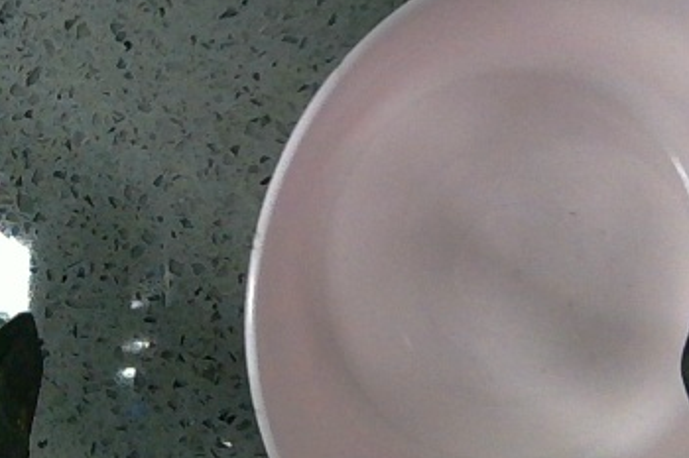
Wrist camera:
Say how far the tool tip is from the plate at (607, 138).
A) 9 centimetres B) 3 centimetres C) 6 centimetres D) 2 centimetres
A) 9 centimetres
